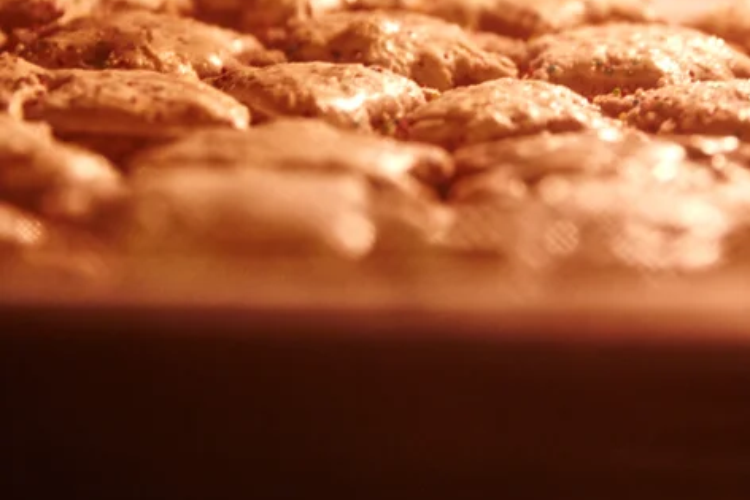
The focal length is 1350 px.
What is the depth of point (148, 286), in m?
0.233
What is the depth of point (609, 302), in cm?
23.2
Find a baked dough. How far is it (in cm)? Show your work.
Location: (143, 46)
Edge pixels: (23, 43), (283, 56)
Span in the image = √((283 - 23)² + (56 - 43)²) = 260 px
Physical span ≈ 7.0 cm
Distance from the camera = focal length · physical span / span in the image = 1350 · 7.0 / 260 = 36.3 cm
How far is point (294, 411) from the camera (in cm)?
23.9
